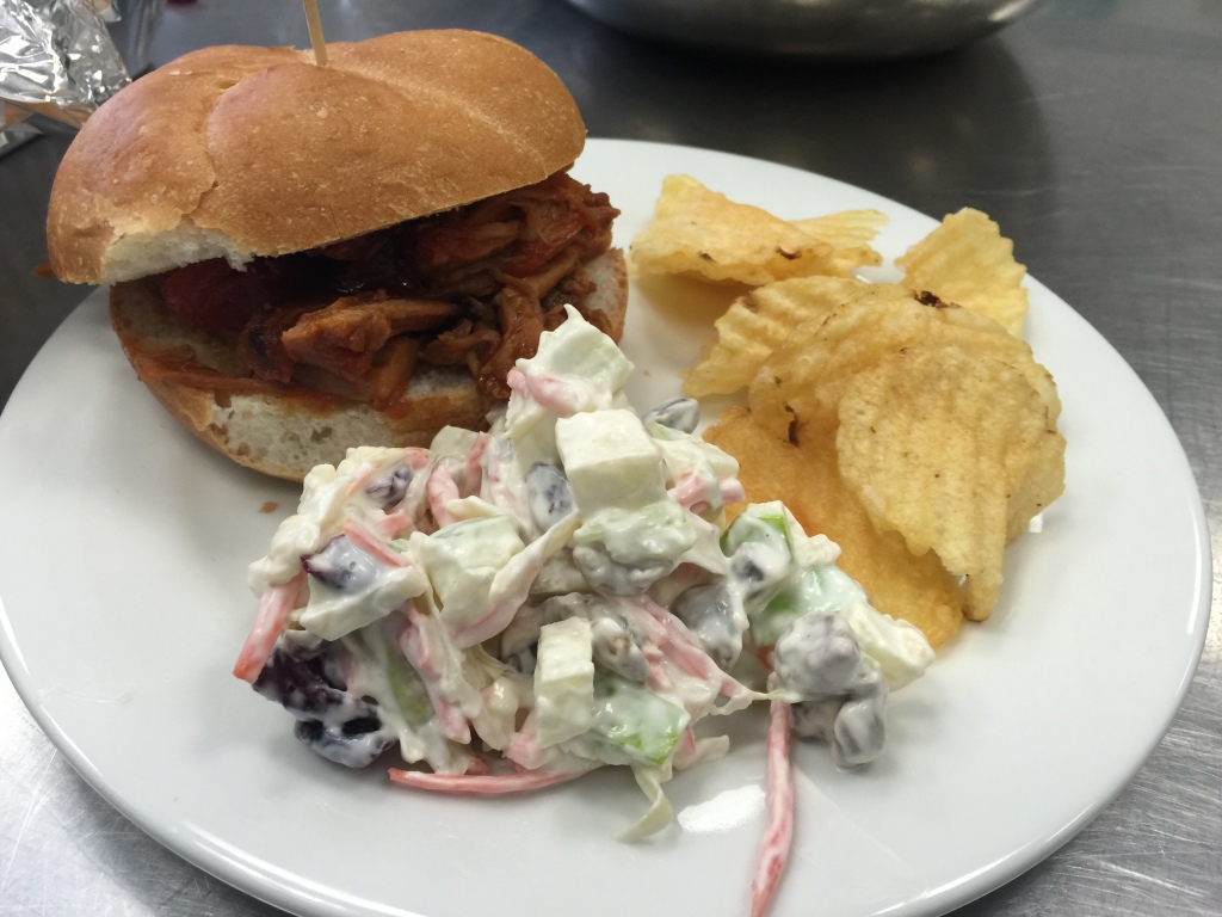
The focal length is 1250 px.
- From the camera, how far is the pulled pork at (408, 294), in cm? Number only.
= 26.3
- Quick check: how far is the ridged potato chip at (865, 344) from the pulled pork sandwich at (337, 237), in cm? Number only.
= 10.8
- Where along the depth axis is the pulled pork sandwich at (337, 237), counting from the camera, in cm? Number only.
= 24.1
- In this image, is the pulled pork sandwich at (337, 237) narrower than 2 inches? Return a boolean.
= False
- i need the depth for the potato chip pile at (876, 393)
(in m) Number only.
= 0.245
